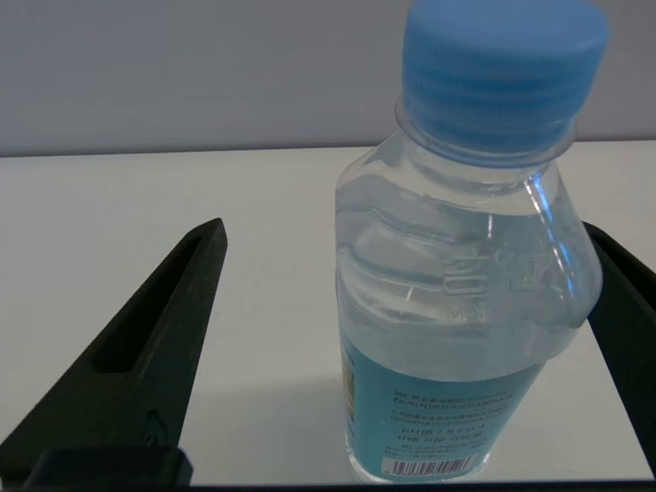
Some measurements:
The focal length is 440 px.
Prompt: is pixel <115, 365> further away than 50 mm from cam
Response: yes

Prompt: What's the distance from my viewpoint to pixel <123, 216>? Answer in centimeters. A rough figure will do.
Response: ~30 cm

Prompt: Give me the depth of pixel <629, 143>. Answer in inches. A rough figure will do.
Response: ~14 in

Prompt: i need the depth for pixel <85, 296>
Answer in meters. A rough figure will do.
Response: ~0.25 m

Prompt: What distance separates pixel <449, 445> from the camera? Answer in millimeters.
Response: ~123 mm

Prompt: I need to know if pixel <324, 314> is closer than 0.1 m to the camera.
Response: no

